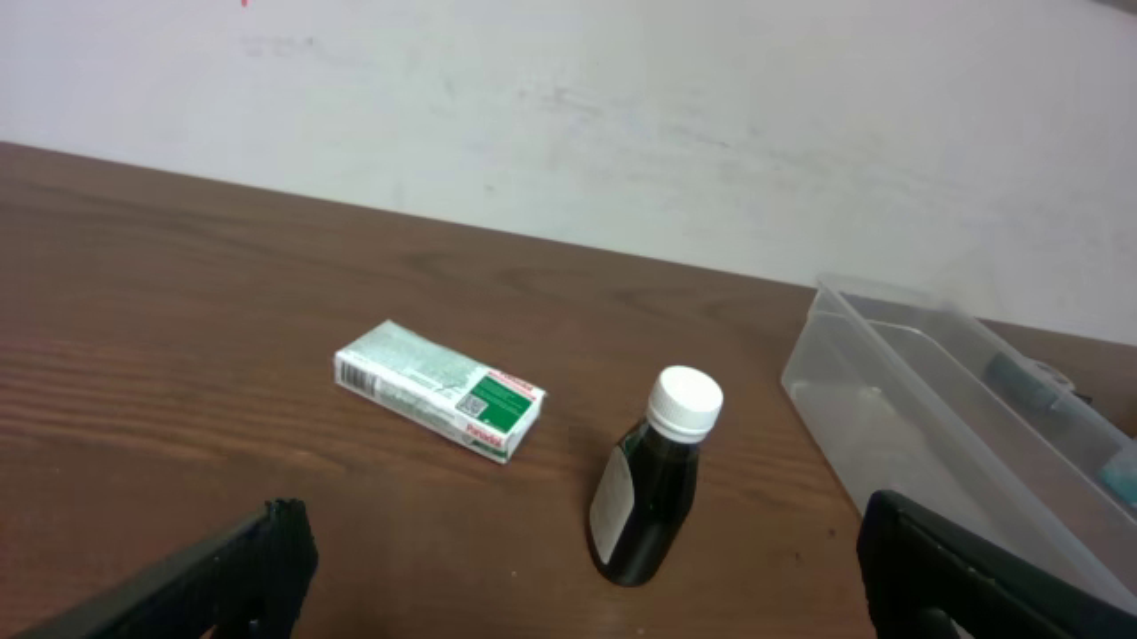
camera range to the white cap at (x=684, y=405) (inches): 10
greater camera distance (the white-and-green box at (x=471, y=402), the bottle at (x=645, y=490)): white-and-green box
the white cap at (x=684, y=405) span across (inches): 1
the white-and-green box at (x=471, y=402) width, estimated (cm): 5
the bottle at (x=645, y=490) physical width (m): 0.04
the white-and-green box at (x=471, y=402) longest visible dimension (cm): 12
